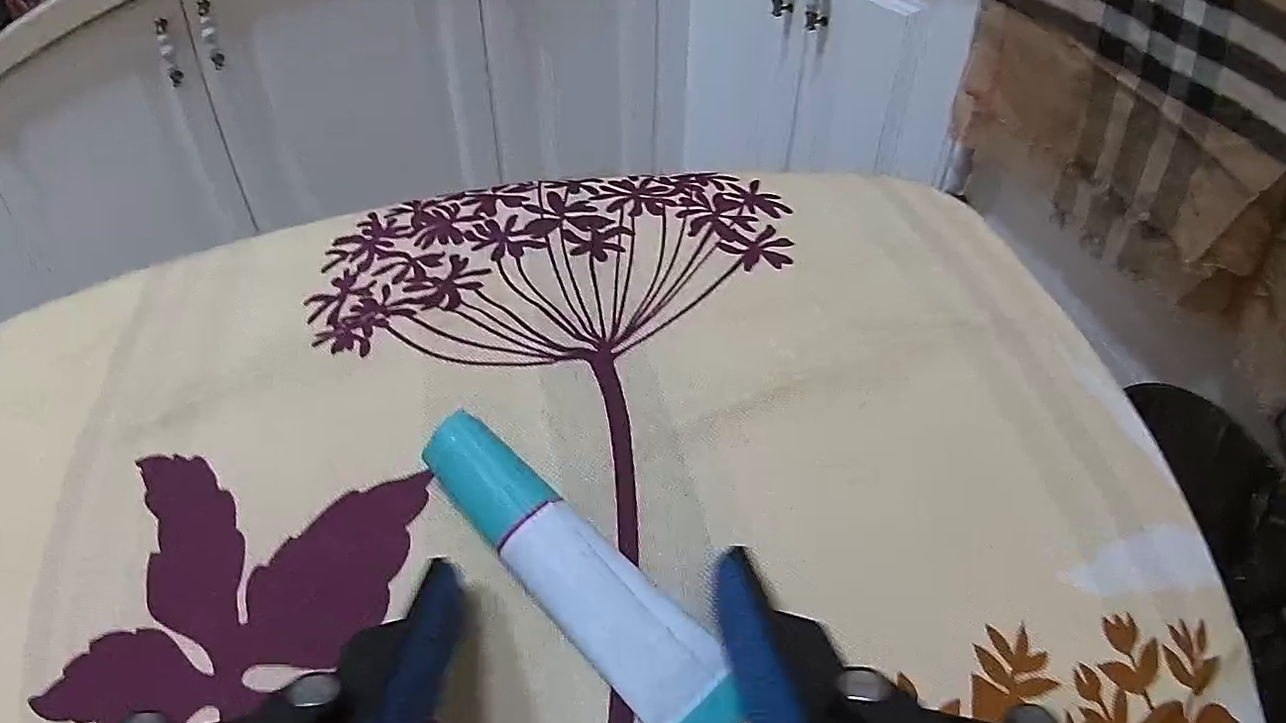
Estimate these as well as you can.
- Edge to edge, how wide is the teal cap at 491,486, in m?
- 0.017 m.
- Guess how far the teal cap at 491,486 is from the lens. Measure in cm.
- 12.6 cm.
